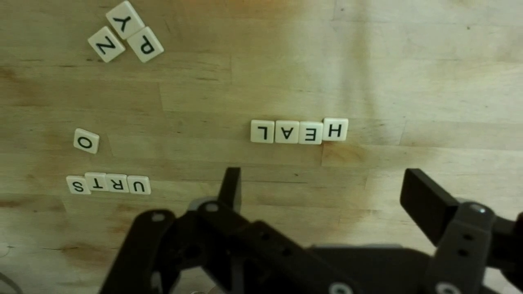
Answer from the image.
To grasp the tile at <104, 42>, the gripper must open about 1.9 centimetres.
